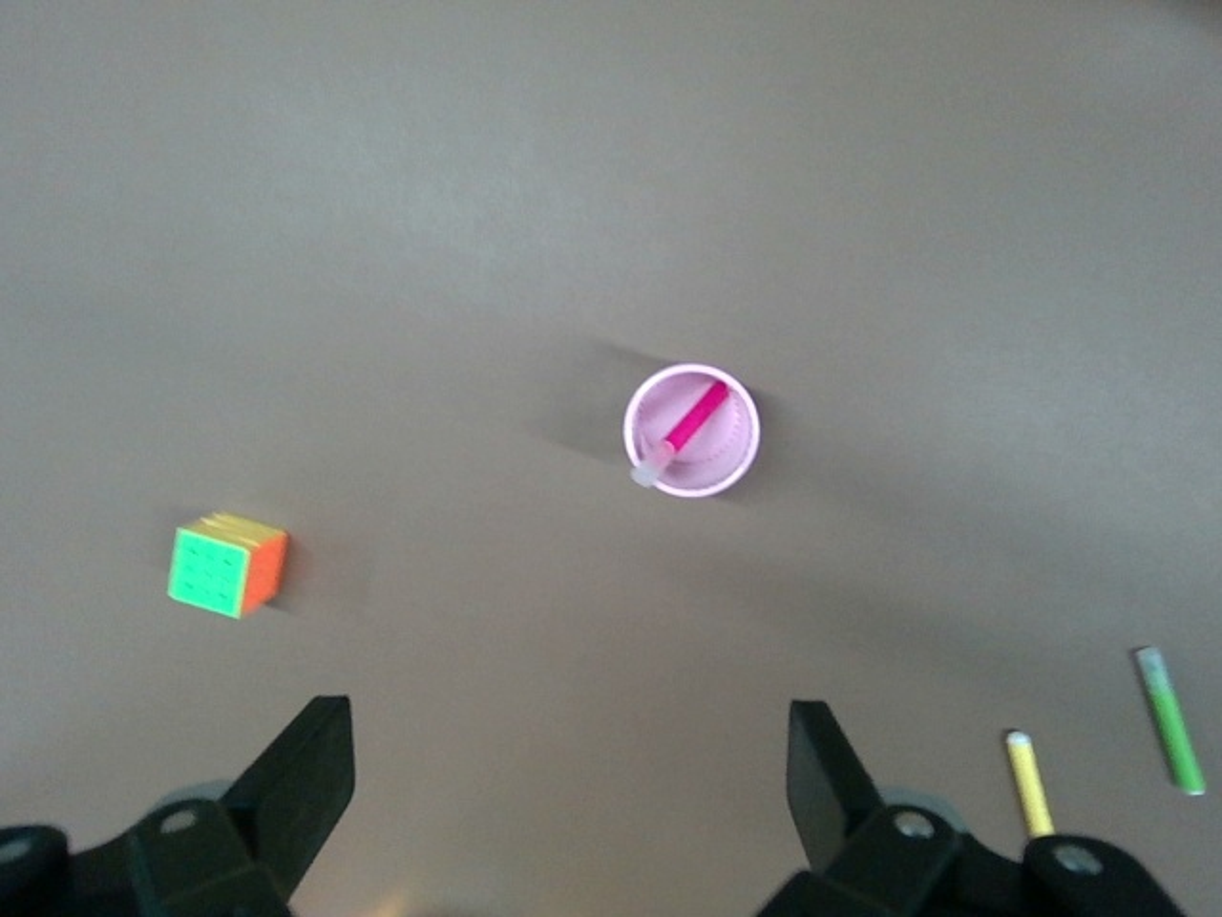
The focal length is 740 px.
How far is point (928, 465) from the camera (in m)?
0.587
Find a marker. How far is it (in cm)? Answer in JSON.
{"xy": [1165, 705], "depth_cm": 59.5}
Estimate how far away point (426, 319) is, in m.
0.603
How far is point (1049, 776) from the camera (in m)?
0.622
